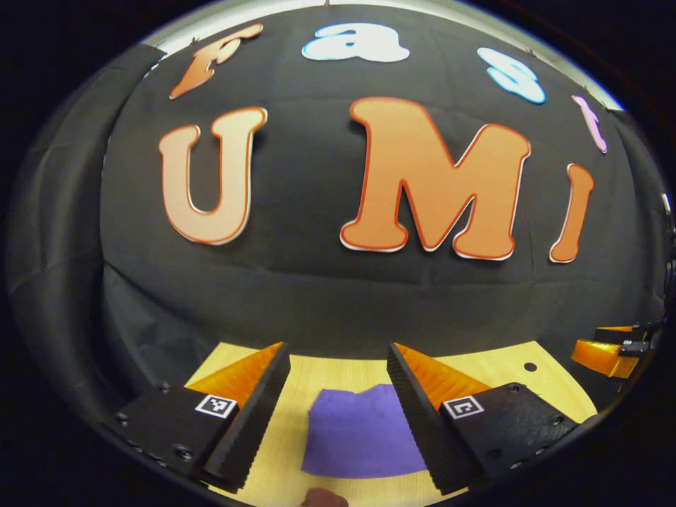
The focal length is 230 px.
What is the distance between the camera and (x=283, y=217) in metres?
0.413

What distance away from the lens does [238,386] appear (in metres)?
0.079

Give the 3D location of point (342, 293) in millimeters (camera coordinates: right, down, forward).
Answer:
(9, 96, 462)

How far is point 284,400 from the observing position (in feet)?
1.370

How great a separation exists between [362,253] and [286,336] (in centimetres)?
30.7

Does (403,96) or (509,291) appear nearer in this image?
(403,96)

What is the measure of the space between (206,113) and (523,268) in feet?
2.735

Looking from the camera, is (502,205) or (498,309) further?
(498,309)

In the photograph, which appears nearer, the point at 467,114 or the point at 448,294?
the point at 467,114

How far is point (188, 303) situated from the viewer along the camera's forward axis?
19.39 inches

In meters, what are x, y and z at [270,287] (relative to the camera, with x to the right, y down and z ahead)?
(-0.147, 0.083, 0.467)

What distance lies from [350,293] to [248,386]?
38.7 cm

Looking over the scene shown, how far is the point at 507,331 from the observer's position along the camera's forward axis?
19.61 inches

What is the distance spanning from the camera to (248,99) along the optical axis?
326 millimetres

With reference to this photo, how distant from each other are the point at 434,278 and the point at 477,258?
4.11 inches

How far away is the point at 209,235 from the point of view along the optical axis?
1.392 ft

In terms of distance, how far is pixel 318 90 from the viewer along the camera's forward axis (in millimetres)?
318

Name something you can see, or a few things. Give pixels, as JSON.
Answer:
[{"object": "garment", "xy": [358, 434]}]
